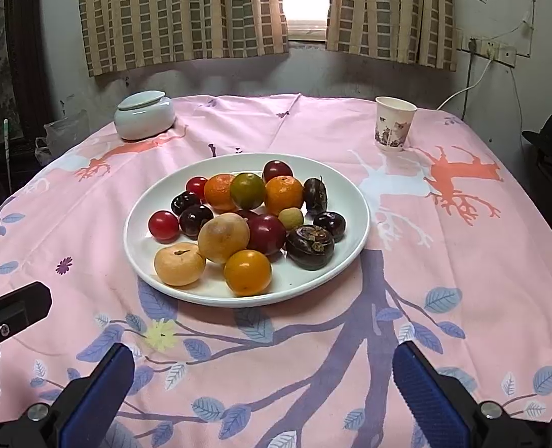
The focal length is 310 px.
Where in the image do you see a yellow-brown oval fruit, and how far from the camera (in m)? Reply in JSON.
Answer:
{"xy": [224, 236], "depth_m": 0.252}

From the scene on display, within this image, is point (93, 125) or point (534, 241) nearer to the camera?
point (534, 241)

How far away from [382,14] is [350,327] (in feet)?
3.334

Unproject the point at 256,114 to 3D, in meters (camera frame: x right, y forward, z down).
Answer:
(-0.042, 0.657, -0.243)

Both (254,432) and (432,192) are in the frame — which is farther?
(432,192)

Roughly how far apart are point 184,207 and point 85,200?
20.5cm

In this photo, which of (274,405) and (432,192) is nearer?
(274,405)

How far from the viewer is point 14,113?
117.1 cm

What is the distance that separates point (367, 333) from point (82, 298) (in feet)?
0.886

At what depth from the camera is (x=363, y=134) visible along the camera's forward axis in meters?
0.558

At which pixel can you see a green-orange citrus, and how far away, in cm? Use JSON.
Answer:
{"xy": [248, 190], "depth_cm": 31.6}

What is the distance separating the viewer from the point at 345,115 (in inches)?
25.06

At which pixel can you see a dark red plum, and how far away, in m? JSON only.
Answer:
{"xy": [267, 234], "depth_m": 0.278}

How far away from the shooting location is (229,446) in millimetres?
160

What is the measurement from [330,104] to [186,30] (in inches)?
28.28

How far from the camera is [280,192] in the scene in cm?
33.1

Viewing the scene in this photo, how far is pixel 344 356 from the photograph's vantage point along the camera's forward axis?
21.6cm

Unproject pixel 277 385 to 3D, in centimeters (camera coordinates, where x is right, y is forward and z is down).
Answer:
(0.1, 19.9, 11.3)

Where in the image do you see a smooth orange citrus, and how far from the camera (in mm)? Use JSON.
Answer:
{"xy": [248, 272], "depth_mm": 242}

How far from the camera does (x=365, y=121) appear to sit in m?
0.610

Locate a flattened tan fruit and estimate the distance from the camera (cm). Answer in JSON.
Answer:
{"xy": [179, 264], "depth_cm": 25.2}

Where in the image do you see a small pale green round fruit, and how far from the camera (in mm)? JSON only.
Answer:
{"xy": [291, 217], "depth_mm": 313}

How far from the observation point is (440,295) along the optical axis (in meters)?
0.255
